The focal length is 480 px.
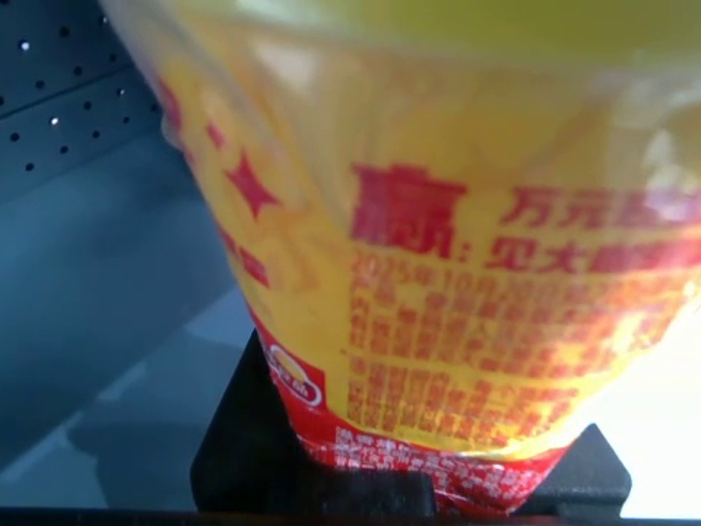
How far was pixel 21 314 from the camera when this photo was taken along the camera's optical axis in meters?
0.306

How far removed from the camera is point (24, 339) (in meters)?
0.303

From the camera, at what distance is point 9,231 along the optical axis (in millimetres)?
314

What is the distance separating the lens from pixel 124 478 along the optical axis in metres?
0.305

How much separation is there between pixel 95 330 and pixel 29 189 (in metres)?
0.106

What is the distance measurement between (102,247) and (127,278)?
2.8 cm

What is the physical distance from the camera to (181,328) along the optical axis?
1.149 ft

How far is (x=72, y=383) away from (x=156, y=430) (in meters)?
0.062

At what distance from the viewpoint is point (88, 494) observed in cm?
29.5

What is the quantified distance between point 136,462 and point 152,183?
202mm

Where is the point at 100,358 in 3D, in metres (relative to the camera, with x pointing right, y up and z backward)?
(-0.169, -0.064, -0.320)

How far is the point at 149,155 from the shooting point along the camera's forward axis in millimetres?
376

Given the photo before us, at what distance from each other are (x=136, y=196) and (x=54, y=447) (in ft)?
0.591

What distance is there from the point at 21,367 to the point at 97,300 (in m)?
0.061

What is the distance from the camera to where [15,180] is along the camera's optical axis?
311mm

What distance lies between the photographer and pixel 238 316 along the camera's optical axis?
0.372 metres

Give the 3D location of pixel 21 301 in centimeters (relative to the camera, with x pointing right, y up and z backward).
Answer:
(-21.4, -2.5, -30.8)

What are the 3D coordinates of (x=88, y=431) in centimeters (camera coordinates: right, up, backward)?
(-16.9, -10.9, -30.4)
